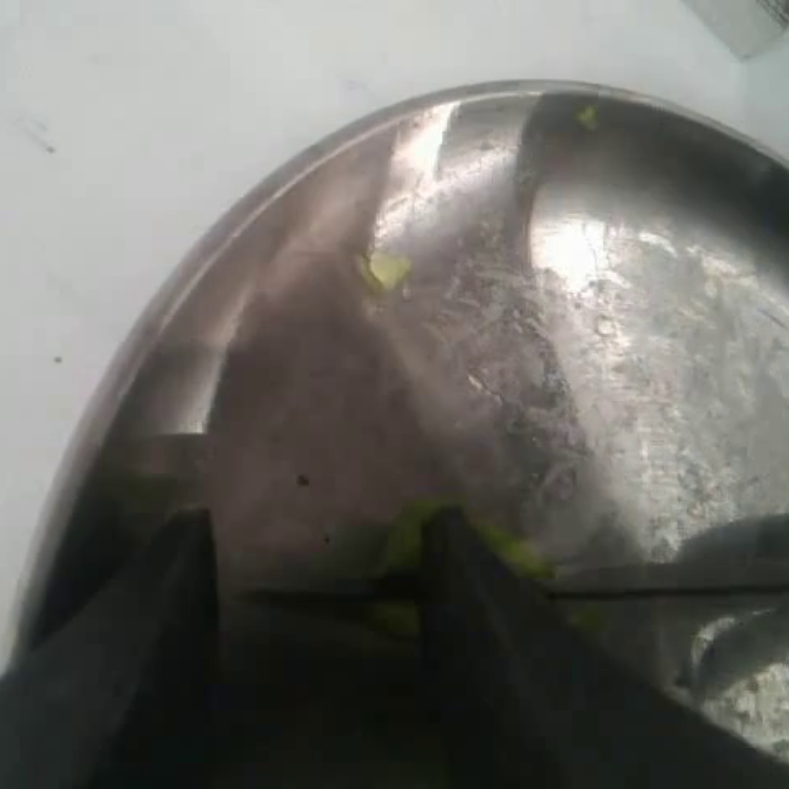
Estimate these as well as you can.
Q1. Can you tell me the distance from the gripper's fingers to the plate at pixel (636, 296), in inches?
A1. Roughly 3.4 in.

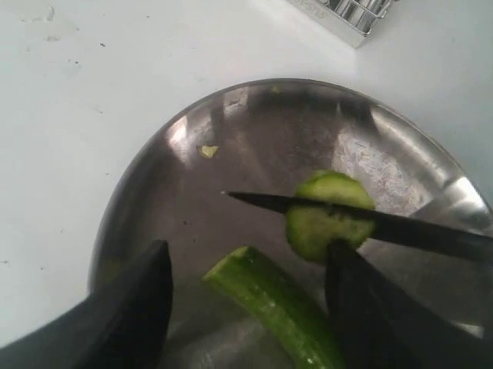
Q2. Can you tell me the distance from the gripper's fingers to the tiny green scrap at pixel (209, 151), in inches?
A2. Roughly 4.5 in.

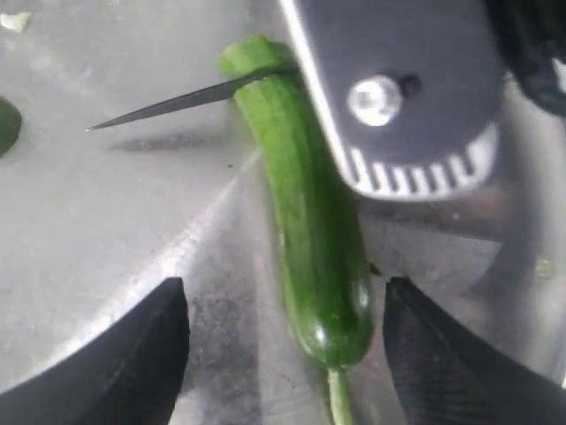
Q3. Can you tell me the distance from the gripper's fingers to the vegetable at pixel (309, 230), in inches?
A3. Roughly 0.9 in.

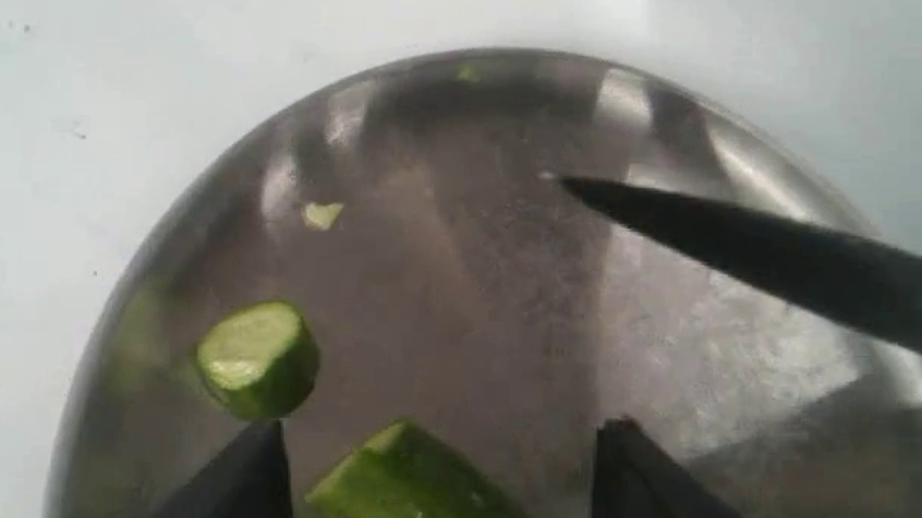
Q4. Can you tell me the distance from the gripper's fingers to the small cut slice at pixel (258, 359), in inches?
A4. Roughly 2.7 in.

